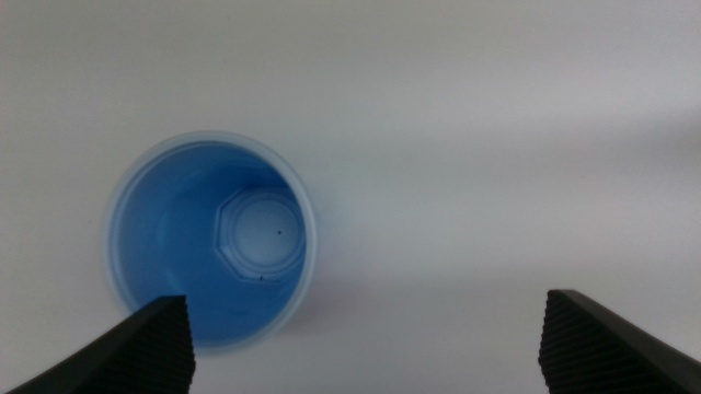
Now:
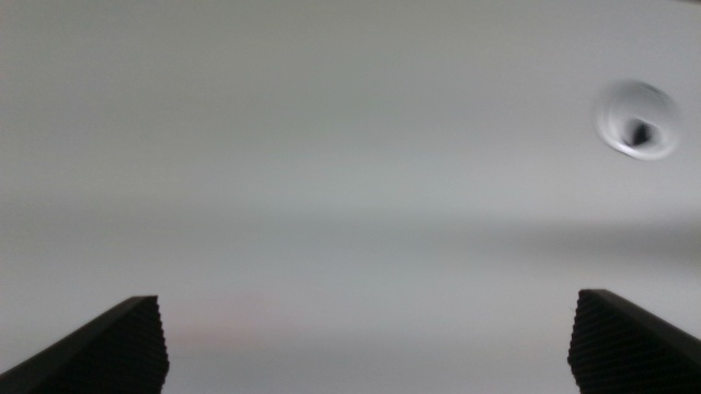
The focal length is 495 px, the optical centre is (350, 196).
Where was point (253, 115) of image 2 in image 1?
[291, 41]
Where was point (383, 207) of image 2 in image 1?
[482, 136]
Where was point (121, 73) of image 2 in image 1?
[127, 19]
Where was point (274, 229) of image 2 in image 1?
[338, 185]
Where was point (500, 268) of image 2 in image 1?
[666, 200]
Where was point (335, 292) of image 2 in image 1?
[429, 258]
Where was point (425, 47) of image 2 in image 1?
out of view
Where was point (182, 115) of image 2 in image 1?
[205, 57]
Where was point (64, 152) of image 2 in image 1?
[80, 127]
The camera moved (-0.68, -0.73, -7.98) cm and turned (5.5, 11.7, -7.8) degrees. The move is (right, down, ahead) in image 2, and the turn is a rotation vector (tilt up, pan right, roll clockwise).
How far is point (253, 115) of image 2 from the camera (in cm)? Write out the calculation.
Same point in image 1: (291, 41)
Lens distortion: small
With the camera's turn undone = (291, 41) rotated by (-5.5, -11.7, 7.8) degrees = (207, 73)
Disparity in x = 207 - 253 = -46 px
Pixels from centre = 207 - 350 = -143 px
Depth = (focal length * move right - pixels from centre * move ahead) / disparity = (495 * (-0.68) - (-143) * (-7.98)) / (-46) = (-336.6 - 1141.14) / (-46) = -1477.74 / (-46) = 32.1 cm
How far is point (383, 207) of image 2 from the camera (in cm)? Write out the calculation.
Same point in image 1: (482, 136)
Lens distortion: small
With the camera's turn undone = (482, 136) rotated by (-5.5, -11.7, 7.8) degrees = (381, 196)
Disparity in y = 196 - 207 = -11 px
Pixels from centre = 196 - 196 = 0 px
Depth = (focal length * move down - pixels from centre * move ahead) / disparity = (495 * (-0.73) - 0 * (-7.98)) / (-11) = (-361.35 - 0) / (-11) = -361.35 / (-11) = 32.9 cm
